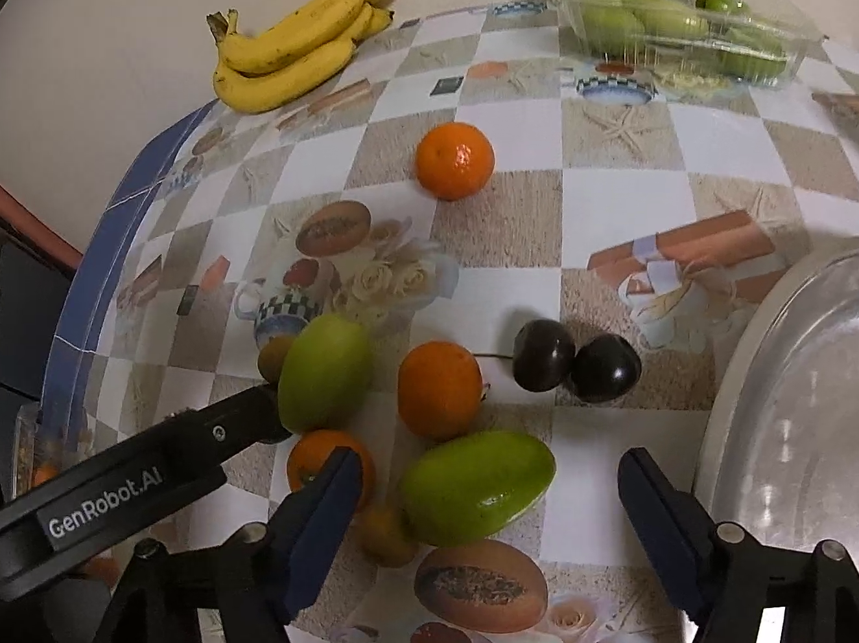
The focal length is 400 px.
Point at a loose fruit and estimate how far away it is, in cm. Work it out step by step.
Pixel: (437, 414)
Opposite edges: (397, 391), (484, 391)
Size in pixels = 484 − 397 = 87 px
Actual size ≈ 3.2 cm
Depth = focal length × actual size ÷ size in pixels = 400 × 3.2 ÷ 87 = 14.7 cm
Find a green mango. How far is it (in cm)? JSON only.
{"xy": [480, 485], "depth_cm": 12.2}
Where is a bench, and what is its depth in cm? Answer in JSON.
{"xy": [618, 175], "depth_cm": 18.4}
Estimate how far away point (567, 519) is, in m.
0.140
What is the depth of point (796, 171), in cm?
16.2
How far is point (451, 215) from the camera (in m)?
0.198
